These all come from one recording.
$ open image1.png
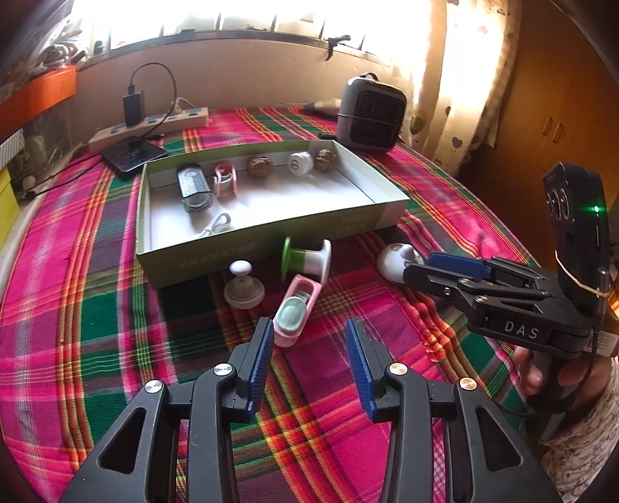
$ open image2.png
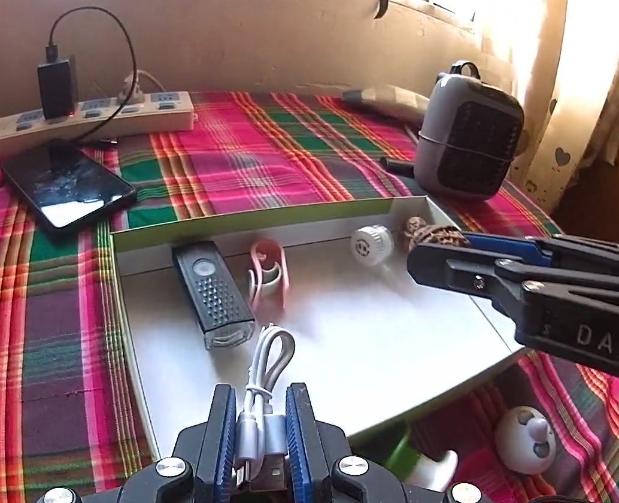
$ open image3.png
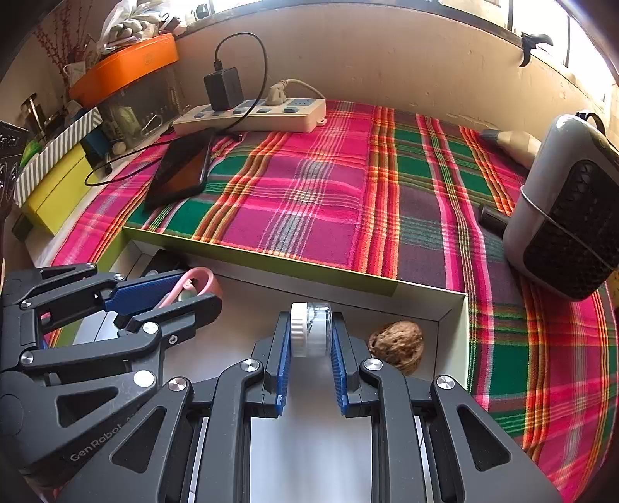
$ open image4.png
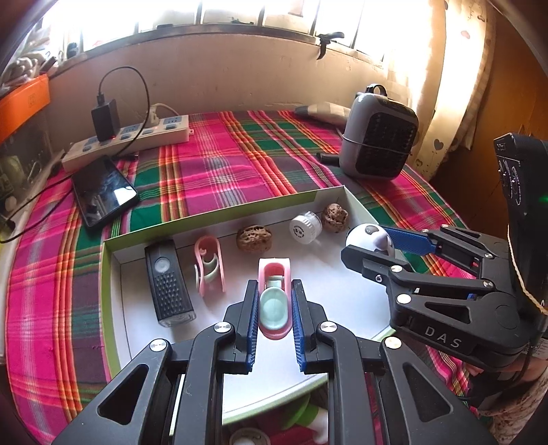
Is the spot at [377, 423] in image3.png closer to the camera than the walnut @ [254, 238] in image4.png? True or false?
true
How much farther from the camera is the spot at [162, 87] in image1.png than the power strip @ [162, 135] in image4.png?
89 mm
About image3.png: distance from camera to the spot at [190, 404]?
approximately 60 mm
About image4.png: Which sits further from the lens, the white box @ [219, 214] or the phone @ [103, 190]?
the phone
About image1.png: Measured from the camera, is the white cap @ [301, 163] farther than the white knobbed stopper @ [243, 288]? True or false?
true
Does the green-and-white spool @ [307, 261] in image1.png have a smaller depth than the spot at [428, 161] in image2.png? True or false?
true
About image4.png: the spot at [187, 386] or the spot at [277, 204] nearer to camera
the spot at [187, 386]
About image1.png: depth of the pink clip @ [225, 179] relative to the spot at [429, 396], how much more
approximately 160 mm
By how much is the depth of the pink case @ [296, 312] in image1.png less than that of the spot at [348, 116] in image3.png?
167 mm
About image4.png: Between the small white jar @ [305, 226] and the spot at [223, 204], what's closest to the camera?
the small white jar @ [305, 226]
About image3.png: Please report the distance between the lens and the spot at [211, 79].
approximately 252 mm
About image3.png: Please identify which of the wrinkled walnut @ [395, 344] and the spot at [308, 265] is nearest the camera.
the wrinkled walnut @ [395, 344]
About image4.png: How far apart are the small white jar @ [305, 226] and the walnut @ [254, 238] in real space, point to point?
approximately 46 mm
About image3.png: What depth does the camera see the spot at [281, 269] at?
approximately 124 mm
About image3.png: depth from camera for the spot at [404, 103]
approximately 327 mm
